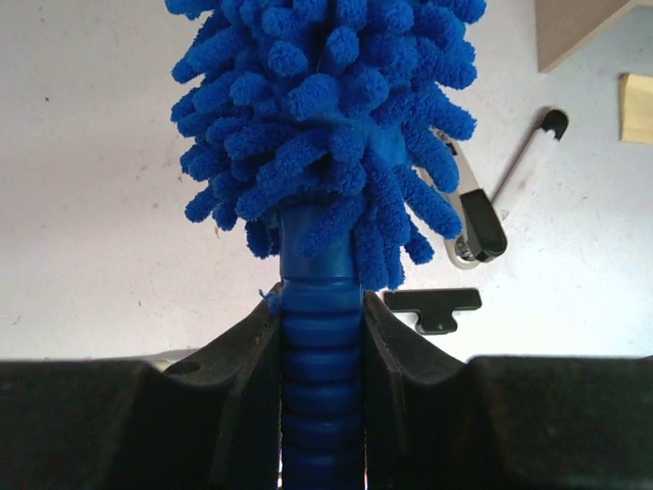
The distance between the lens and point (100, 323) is 14.4 inches.
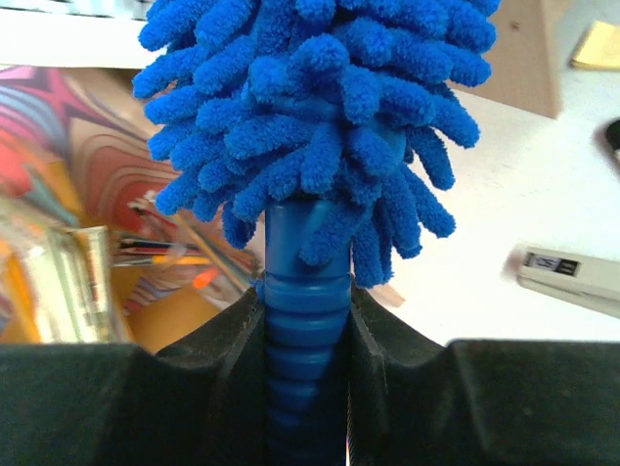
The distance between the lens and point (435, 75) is 3.4 inches.
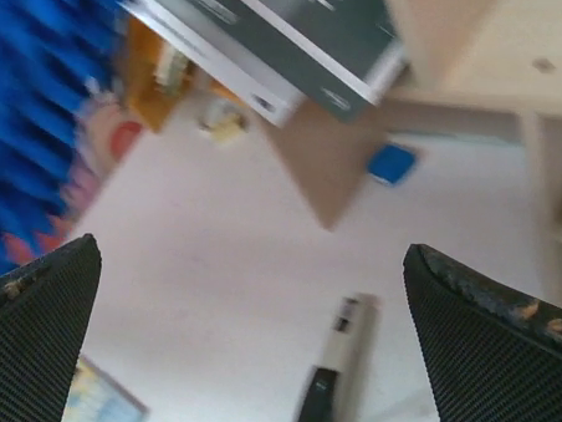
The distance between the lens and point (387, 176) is 23.2 inches.
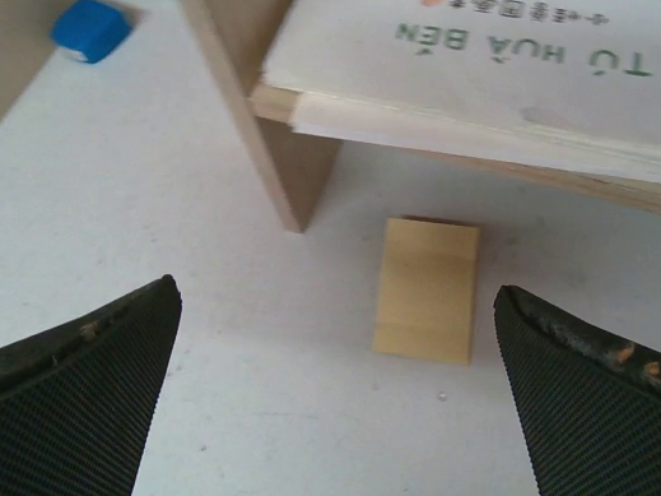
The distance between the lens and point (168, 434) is 10.5 inches.
